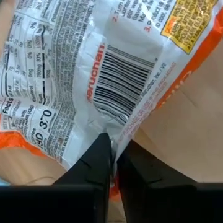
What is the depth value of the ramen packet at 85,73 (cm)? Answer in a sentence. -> The camera is separated from the ramen packet at 85,73 by 10.0cm.
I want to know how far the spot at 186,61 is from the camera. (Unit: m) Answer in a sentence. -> In this image, the depth of the spot at 186,61 is roughly 0.083m.
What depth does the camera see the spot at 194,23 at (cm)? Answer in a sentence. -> The spot at 194,23 has a depth from the camera of 7.9cm.
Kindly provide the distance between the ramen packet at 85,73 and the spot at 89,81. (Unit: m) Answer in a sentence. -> The distance of the ramen packet at 85,73 from the spot at 89,81 is about 0.004m.
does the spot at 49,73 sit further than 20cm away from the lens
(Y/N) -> N.
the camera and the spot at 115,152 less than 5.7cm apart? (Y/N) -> N.
